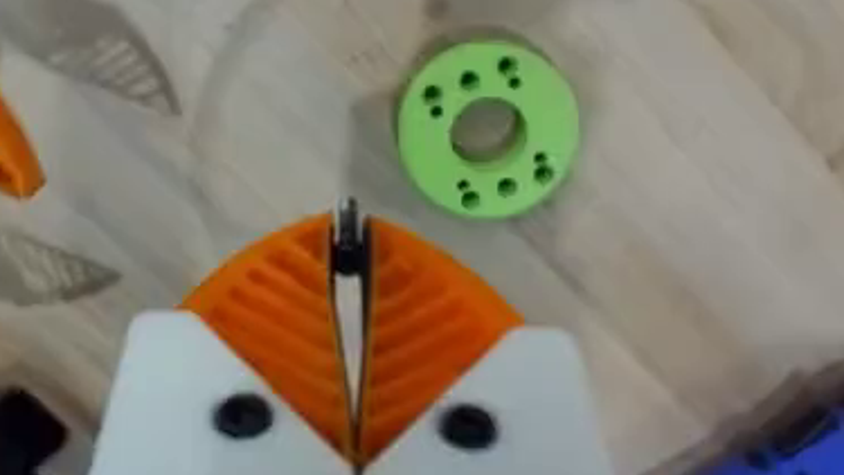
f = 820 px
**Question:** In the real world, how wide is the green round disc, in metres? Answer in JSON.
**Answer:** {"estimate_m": 0.088}

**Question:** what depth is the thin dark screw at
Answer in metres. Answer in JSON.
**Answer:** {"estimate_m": 0.190}

